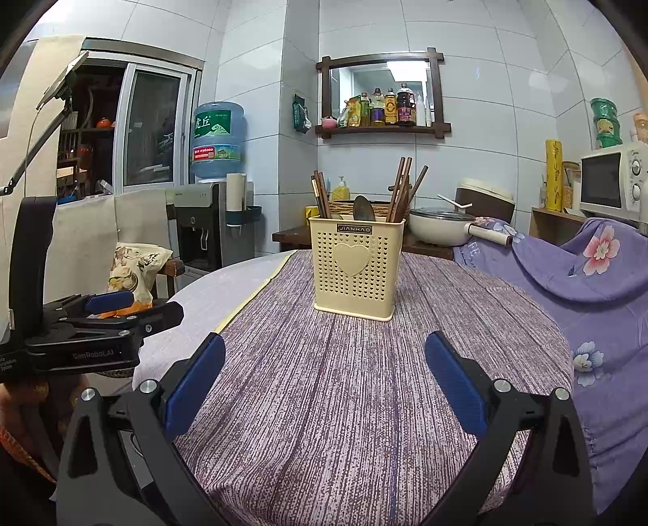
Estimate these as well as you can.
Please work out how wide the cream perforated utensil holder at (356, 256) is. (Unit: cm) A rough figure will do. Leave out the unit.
13
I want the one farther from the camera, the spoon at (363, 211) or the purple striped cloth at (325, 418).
spoon
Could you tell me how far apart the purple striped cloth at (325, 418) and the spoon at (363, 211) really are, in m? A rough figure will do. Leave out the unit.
0.31
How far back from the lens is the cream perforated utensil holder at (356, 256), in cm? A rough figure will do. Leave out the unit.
37
